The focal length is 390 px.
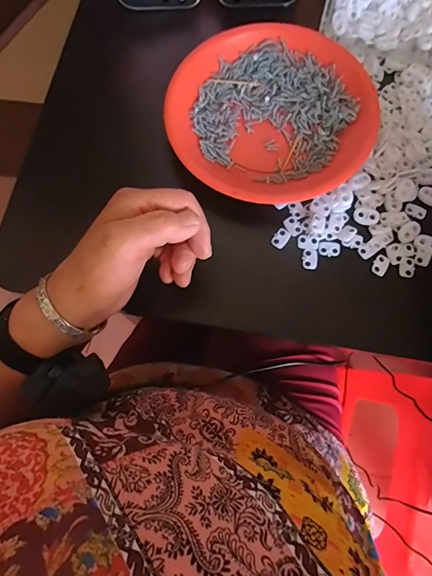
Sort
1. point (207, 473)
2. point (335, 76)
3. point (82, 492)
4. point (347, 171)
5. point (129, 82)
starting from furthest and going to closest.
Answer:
point (129, 82) → point (335, 76) → point (347, 171) → point (207, 473) → point (82, 492)

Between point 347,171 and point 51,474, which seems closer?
point 51,474

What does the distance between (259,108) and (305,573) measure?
0.38 m

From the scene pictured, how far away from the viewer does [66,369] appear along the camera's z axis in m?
0.27

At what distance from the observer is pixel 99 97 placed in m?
0.45

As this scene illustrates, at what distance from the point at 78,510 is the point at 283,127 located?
355mm

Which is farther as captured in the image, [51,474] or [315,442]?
[315,442]

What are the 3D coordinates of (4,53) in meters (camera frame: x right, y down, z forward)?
(-0.763, -0.848, 1.412)

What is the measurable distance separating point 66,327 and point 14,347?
44 mm

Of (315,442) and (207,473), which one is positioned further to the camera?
(315,442)

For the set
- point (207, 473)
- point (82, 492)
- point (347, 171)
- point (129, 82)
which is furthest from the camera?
point (129, 82)

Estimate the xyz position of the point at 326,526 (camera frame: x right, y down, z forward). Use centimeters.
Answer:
(5.9, 12.9, 21.1)

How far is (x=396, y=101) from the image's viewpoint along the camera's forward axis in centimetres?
38.9

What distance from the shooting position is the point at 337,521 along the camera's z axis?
222mm

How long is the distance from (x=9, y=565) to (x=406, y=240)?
1.166ft

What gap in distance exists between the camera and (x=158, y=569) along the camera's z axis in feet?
0.57

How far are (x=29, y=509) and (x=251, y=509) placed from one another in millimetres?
111

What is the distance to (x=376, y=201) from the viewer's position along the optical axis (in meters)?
0.36

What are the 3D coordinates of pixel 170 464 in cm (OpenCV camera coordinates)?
(-2.7, 10.3, 22.8)

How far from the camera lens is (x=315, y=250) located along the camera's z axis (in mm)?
352

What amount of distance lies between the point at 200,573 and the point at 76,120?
17.78 inches

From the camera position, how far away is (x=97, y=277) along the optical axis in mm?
242

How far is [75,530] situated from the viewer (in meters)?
0.18
